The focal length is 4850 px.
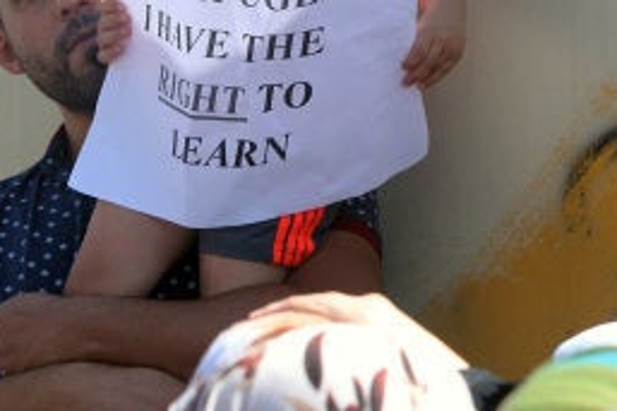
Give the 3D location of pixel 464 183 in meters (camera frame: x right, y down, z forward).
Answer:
(0.23, -0.03, 7.22)

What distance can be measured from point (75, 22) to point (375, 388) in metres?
3.52

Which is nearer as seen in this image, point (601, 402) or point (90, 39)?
point (601, 402)

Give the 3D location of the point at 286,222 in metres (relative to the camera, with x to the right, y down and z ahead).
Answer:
(-0.03, 0.02, 6.56)

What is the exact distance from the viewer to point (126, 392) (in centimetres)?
632

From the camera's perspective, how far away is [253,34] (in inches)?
259

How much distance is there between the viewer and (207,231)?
21.7 feet

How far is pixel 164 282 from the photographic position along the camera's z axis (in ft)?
22.2

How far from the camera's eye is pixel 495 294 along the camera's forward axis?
23.3 ft

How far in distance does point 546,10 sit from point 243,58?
0.63m

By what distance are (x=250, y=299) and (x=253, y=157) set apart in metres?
0.24

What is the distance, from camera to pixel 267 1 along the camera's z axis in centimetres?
657

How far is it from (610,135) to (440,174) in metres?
0.48

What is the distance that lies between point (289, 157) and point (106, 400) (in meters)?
0.47

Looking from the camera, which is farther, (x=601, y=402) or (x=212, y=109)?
(x=212, y=109)

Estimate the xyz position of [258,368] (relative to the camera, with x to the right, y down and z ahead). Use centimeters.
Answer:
(-4, 13, 388)

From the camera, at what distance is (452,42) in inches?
259

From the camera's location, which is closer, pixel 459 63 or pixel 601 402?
pixel 601 402

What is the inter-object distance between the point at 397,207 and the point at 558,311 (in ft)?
1.91

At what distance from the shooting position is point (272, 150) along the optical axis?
21.5ft

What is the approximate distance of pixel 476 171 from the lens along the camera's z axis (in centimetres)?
720
